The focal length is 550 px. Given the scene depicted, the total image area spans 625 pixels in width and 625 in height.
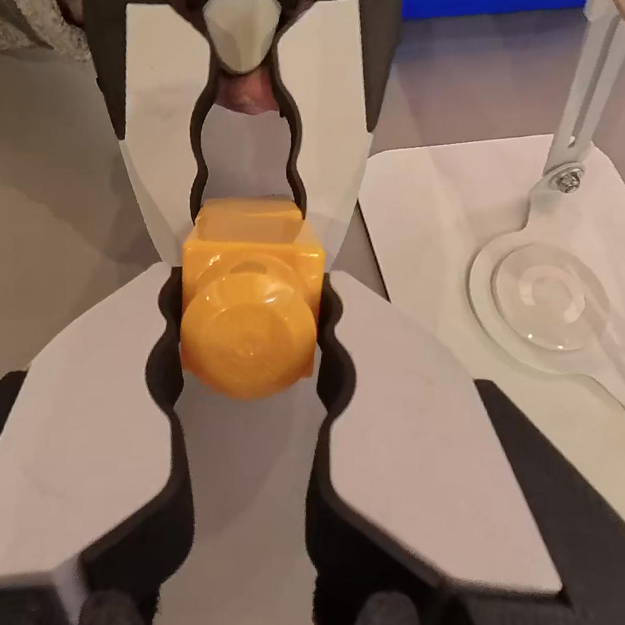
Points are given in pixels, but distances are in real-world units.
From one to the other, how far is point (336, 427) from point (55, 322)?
0.746 feet

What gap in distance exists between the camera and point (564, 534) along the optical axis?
0.074 m

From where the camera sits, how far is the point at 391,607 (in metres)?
0.062

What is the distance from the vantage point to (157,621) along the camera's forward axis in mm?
221

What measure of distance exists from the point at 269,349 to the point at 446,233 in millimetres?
243

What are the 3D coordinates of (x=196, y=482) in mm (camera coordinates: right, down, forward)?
(-55, 78, 247)

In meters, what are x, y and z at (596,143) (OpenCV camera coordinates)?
(0.180, -0.110, 0.380)

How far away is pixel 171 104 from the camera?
16.7cm

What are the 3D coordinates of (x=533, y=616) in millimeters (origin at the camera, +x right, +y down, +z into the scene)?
(24, 34, 64)

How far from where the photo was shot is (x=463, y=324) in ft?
0.992

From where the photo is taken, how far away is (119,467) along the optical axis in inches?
2.91

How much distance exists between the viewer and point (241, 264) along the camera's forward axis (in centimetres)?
11.4

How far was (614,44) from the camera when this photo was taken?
248 millimetres

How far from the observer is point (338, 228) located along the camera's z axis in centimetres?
18.3
